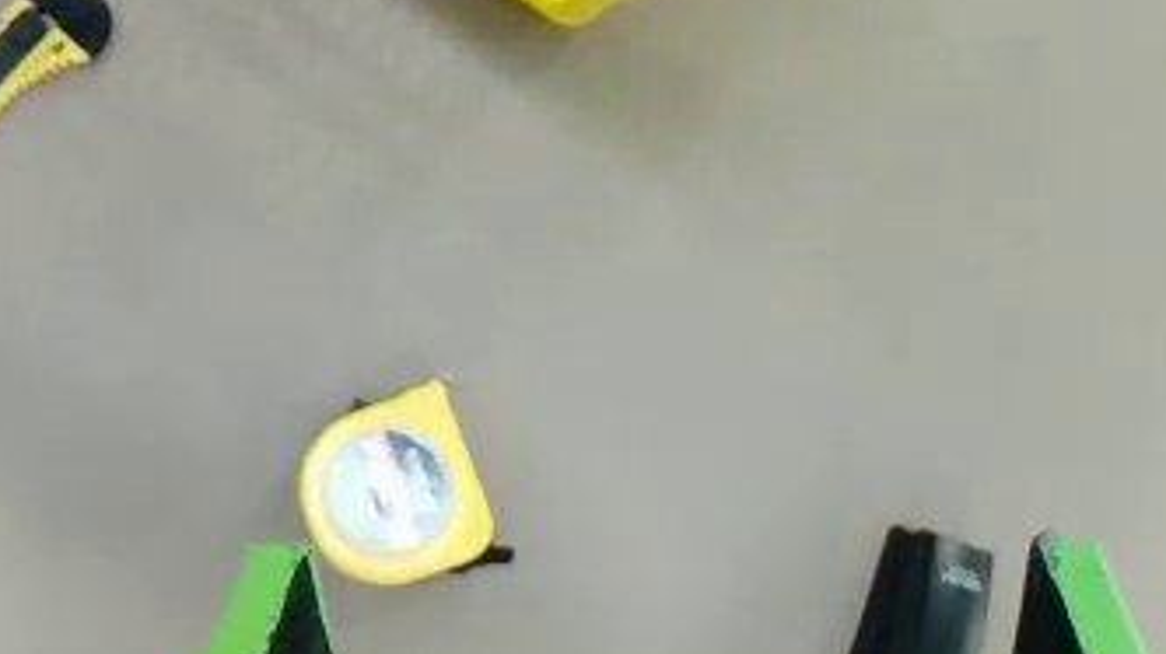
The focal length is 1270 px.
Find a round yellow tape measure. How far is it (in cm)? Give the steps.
Pixel: (397, 512)
Opposite edges: (357, 407), (422, 577)
Span in the image = sqrt((422 - 357)**2 + (577 - 407)**2) = 182 px
Actual span ~ 5.9 cm
Distance from the camera = focal length * actual span / span in the image = 1270 * 5.9 / 182 = 41.2 cm
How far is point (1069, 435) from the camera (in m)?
0.49
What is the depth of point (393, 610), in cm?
40.7
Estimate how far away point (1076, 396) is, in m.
0.49
